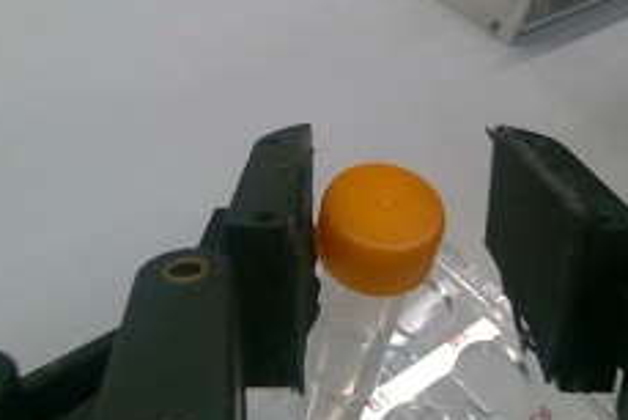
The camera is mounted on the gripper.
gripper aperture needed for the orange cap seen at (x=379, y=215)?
2.0 centimeters
